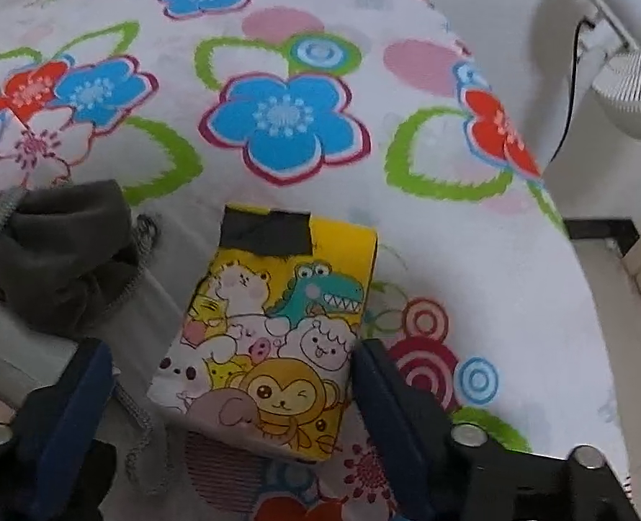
the yellow cartoon pack at column 270, row 338 or the tablecloth at column 291, row 42 in front: The yellow cartoon pack.
camera proximity the spot at column 320, row 108 vs the spot at column 14, row 39: The spot at column 320, row 108.
the spot at column 444, row 402 depth estimate: 13.6 centimetres.
